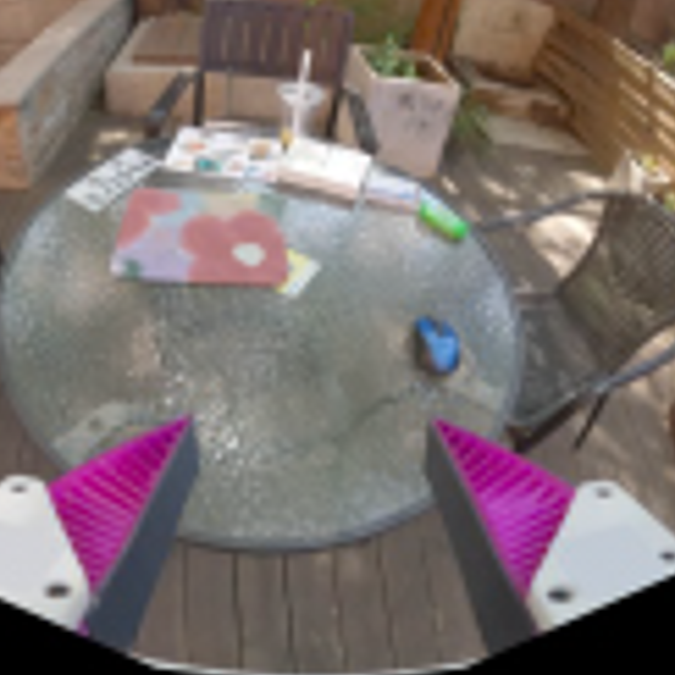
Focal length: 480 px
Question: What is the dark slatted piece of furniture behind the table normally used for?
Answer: Sitting

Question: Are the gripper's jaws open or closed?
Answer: Open

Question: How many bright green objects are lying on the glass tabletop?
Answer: There is one bright green object on the tabletop.

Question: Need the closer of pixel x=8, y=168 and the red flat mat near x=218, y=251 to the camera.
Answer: the red flat mat near x=218, y=251

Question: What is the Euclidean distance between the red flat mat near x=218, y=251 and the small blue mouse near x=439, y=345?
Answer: 0.338 m

